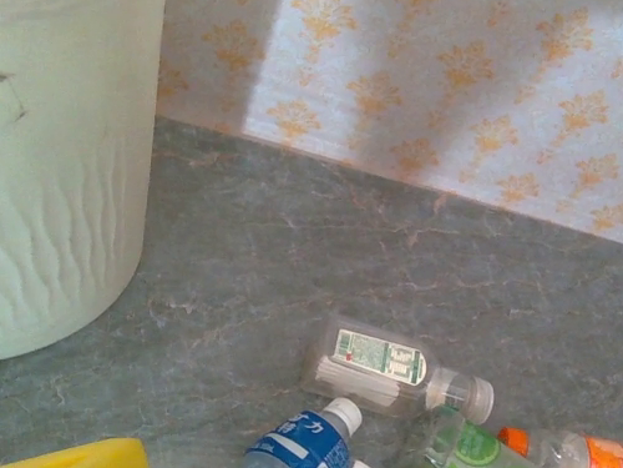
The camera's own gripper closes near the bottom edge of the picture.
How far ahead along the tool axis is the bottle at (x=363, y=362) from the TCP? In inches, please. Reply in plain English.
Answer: To be level with the bottle at (x=363, y=362), the gripper must still advance 9.6 inches.
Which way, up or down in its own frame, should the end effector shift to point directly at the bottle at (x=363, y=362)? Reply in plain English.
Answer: For pointing at the bottle at (x=363, y=362), the required vertical shift in the gripper frame is down.
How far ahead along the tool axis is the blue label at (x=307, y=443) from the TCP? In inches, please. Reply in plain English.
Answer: To be level with the blue label at (x=307, y=443), the gripper must still advance 7.0 inches.
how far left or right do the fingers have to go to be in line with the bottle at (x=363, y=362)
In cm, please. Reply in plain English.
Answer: The left-right offset of the bottle at (x=363, y=362) with respect to the end effector is 1.8 centimetres to the left.
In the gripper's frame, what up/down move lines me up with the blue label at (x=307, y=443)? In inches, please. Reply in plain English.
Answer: The TCP, moving up or down in gripper coordinates to center on the blue label at (x=307, y=443), needs to go 7.1 inches down.
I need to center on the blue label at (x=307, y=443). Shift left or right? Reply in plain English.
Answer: The blue label at (x=307, y=443) lies to the gripper's left.
